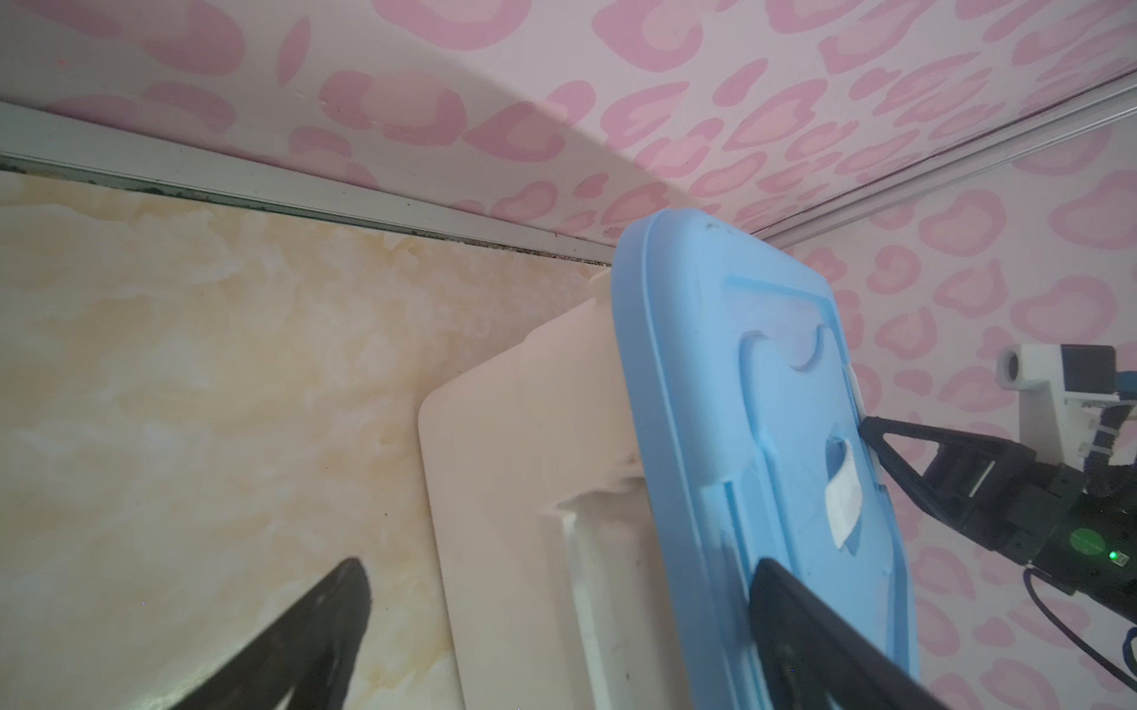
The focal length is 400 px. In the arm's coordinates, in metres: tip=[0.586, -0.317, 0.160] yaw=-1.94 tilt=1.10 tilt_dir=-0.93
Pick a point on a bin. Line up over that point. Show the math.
Bin: at (649, 452)
Spot straight below the gripper: (321, 558)
Gap right in the image ~ 0.011 m
Gap up in the image ~ 0.027 m
Image right, in the arm's axes = (cos(yaw), sin(yaw)) = (cos(-1.94), sin(-1.94)) = (-0.361, -0.933)
Image up, in the arm's axes = (-sin(yaw), cos(yaw)) = (0.933, -0.361)
Move = gap right * image right + gap up * image up = 0.011 * (-0.361, -0.933) + 0.027 * (0.933, -0.361) = (0.021, -0.020) m
Goal = tip + move = (0.586, -0.317) + (0.021, -0.020) = (0.607, -0.337) m
Length of the move = sqrt(0.021**2 + (-0.020)**2) = 0.029 m
Lined up already (within 0.02 m)? 0.029 >= 0.02, so no
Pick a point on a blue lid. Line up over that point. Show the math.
Blue lid: at (736, 412)
Spot straight below the gripper: (321, 558)
Gap right in the image ~ 0.030 m
Gap up in the image ~ 0.037 m
Image right, in the arm's axes = (cos(yaw), sin(yaw)) = (cos(-1.94), sin(-1.94)) = (-0.361, -0.933)
Image up, in the arm's axes = (-sin(yaw), cos(yaw)) = (0.933, -0.361)
Move = gap right * image right + gap up * image up = 0.030 * (-0.361, -0.933) + 0.037 * (0.933, -0.361) = (0.024, -0.041) m
Goal = tip + move = (0.586, -0.317) + (0.024, -0.041) = (0.610, -0.358) m
Length of the move = sqrt(0.024**2 + (-0.041)**2) = 0.048 m
Lined up already (within 0.02 m)? 0.048 >= 0.02, so no
